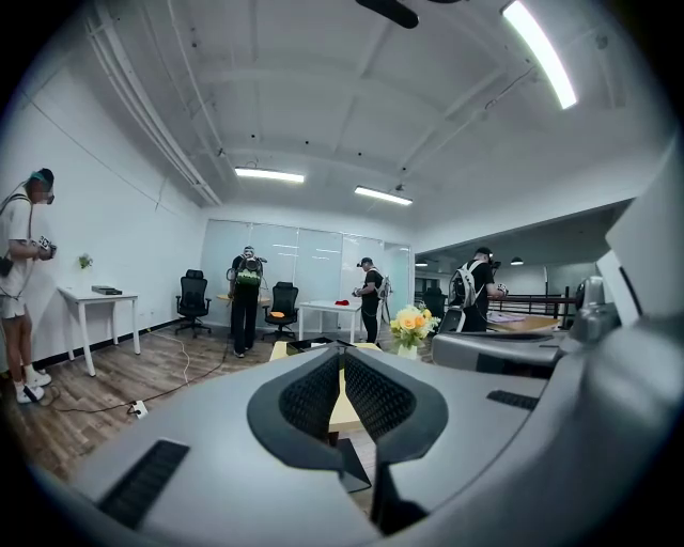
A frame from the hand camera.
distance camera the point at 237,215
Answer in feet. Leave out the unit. 10.7
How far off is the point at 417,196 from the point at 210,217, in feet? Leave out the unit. 17.2
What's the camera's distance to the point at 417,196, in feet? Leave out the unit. 12.8
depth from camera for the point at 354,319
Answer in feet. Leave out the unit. 7.9
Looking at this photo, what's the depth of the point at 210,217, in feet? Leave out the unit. 10.0
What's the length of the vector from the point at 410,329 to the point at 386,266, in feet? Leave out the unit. 13.1
